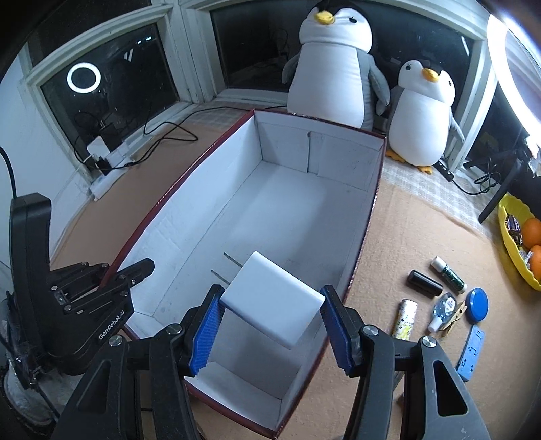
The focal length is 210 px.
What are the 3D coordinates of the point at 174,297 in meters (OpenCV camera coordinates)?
(-0.121, 0.078, 0.234)

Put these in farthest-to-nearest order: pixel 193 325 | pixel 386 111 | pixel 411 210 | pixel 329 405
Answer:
pixel 386 111 > pixel 411 210 > pixel 329 405 > pixel 193 325

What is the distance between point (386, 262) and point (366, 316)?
7.5cm

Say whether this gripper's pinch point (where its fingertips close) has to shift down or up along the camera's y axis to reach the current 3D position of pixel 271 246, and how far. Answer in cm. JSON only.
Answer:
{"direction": "up", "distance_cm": 2.2}

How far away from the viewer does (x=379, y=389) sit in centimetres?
4.5

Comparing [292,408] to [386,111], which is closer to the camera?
[292,408]

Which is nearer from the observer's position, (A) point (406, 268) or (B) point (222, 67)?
(A) point (406, 268)

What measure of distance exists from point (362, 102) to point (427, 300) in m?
0.331

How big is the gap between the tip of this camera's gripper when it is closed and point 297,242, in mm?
138

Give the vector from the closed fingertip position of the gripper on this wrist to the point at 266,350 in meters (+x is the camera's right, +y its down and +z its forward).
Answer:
(-0.006, 0.085, 0.068)

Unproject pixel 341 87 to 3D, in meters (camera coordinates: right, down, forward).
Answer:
(0.118, -0.247, 0.272)

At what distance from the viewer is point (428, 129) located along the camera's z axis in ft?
0.801

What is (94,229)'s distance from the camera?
311 millimetres

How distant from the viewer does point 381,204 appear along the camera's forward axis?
11.15 inches

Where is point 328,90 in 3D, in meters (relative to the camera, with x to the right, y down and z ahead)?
(0.097, -0.245, 0.283)

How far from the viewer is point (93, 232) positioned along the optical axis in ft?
1.011

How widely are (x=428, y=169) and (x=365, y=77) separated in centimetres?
21.2

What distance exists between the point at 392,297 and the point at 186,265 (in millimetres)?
262

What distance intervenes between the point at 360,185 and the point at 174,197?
0.258 metres

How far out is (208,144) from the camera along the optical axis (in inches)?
15.70

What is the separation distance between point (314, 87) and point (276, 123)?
0.123 metres

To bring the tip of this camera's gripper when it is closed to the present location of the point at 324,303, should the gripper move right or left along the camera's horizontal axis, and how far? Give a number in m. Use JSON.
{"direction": "right", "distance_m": 0.028}

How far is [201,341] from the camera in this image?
0.250 ft

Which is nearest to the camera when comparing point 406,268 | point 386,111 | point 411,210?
point 406,268

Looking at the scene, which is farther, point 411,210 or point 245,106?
point 245,106

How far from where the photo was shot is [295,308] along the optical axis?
0.104 metres

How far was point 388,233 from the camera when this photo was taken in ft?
0.844
